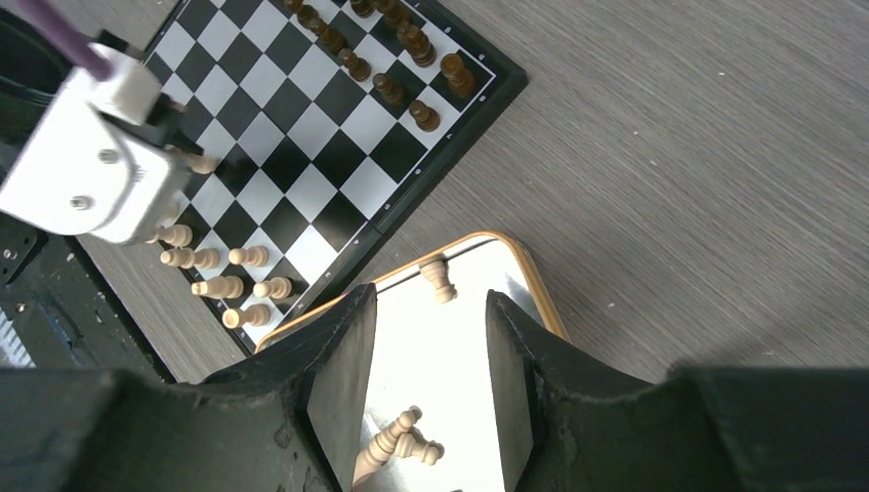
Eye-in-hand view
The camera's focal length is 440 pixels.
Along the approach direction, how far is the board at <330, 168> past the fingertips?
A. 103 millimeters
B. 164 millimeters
B
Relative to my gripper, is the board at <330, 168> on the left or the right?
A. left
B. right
A
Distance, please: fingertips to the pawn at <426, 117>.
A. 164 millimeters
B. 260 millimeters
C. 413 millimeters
A
